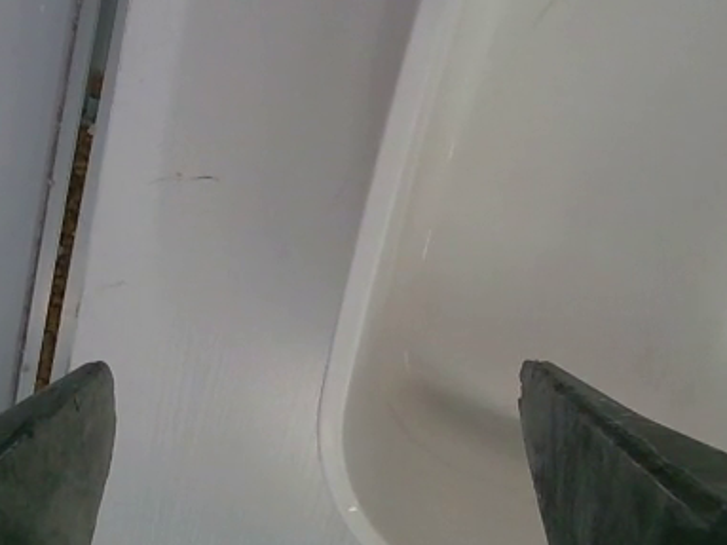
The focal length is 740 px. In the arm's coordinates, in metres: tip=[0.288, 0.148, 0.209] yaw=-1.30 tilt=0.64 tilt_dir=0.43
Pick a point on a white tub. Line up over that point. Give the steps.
White tub: pixel (652, 183)
Going straight down, the gripper lands at: (353, 269)
Error right in the picture: about 0.122 m
Error up in the picture: about 0.020 m
Picture right, in the arm's axes = (cos(yaw), sin(yaw)) = (cos(-1.30), sin(-1.30)) = (0.267, -0.964)
Picture up, in the arm's axes = (-sin(yaw), cos(yaw)) = (0.964, 0.267)
Move = error right * picture right + error up * picture up = 0.122 * (0.267, -0.964) + 0.020 * (0.964, 0.267) = (0.052, -0.112) m
Goal = tip + move = (0.288, 0.148) + (0.052, -0.112) = (0.340, 0.036) m
Distance to move = sqrt(0.052^2 + (-0.112)^2) = 0.123 m
Already lined up (within 0.02 m)? 0.123 >= 0.02, so no
